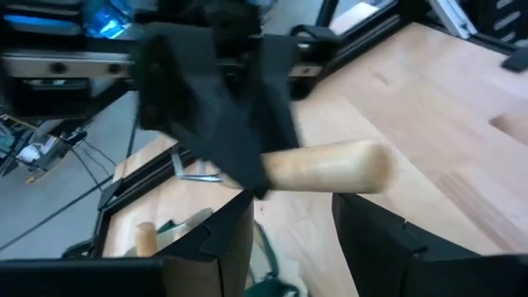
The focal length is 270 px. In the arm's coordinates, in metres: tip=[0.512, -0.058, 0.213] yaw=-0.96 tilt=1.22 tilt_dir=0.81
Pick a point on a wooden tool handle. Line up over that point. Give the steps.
Wooden tool handle: at (347, 167)
Where the gripper would land: (290, 197)
Error right in the picture ≈ 0.028 m
Error up in the picture ≈ -0.019 m (measured in the arm's xy plane; from this camera angle, the point appears above the landing spot)
Picture right, in the arm's axes = (cos(yaw), sin(yaw)) = (cos(-0.96), sin(-0.96)) = (0.574, -0.819)
Picture up, in the arm's axes = (-sin(yaw), cos(yaw)) = (0.819, 0.574)
Move = error right × picture right + error up × picture up = 0.028 × (0.574, -0.819) + (-0.019) × (0.819, 0.574) = (0.001, -0.034) m
Goal = tip + move = (0.512, -0.058) + (0.001, -0.034) = (0.513, -0.092) m
Length of the move = √(0.001² + (-0.034)²) = 0.034 m
Lined up already (within 0.02 m)? 0.034 ≥ 0.02, so no
